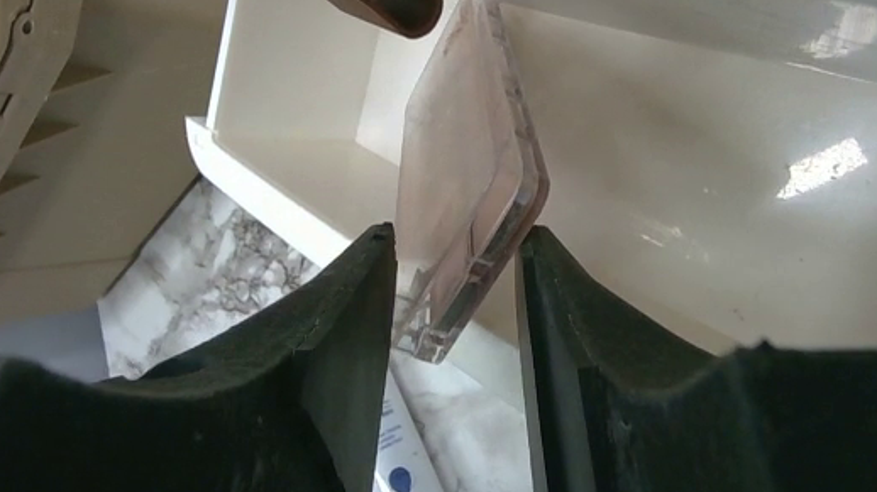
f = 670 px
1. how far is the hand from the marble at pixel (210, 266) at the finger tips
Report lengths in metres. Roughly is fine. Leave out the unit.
0.43
